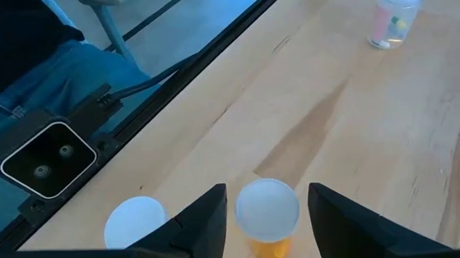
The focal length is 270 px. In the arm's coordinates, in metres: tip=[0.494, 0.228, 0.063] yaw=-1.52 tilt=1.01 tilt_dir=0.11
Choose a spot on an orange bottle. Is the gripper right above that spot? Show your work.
Orange bottle: pixel (267, 221)
Where the gripper would land: (272, 193)
Gap right in the image ~ -0.002 m
Gap up in the image ~ -0.015 m
Image right, in the arm's axes = (cos(yaw), sin(yaw)) = (cos(-1.52), sin(-1.52)) = (0.051, -0.999)
Image up, in the arm's axes = (-sin(yaw), cos(yaw)) = (0.999, 0.051)
Move = gap right * image right + gap up * image up = -0.002 * (0.051, -0.999) + (-0.015) * (0.999, 0.051) = (-0.015, 0.001) m
New position = tip + move = (0.494, 0.228) + (-0.015, 0.001) = (0.479, 0.229) m
Length of the move = sqrt((-0.015)**2 + 0.001**2) = 0.015 m
Lined up (within 0.02 m)? 0.015 < 0.02, so yes
